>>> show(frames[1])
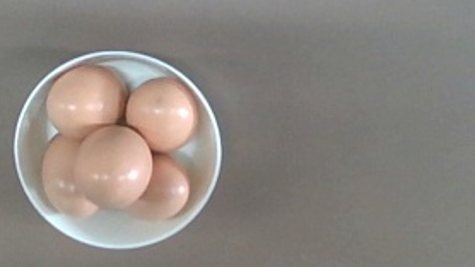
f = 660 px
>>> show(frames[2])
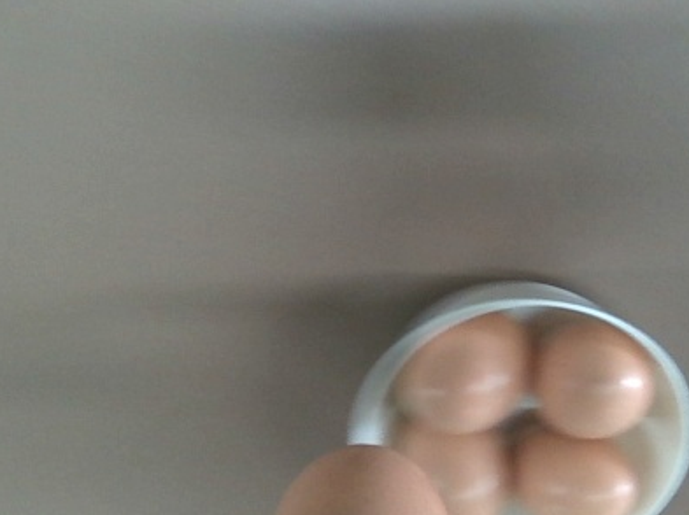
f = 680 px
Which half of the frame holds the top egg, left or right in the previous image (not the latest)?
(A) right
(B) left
B
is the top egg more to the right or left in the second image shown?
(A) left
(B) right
B
